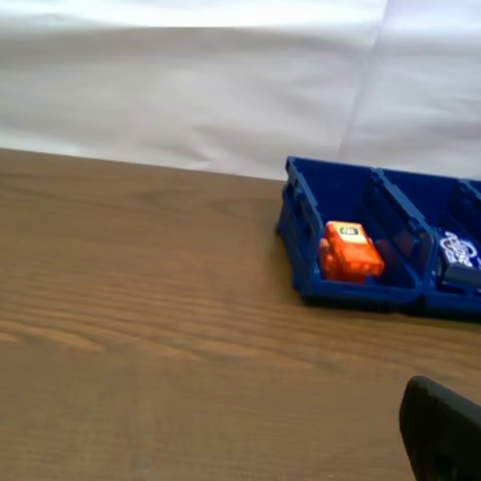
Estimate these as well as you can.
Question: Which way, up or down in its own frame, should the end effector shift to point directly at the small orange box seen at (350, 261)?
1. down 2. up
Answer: 1

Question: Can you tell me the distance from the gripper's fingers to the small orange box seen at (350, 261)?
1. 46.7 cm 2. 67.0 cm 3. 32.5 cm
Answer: 3

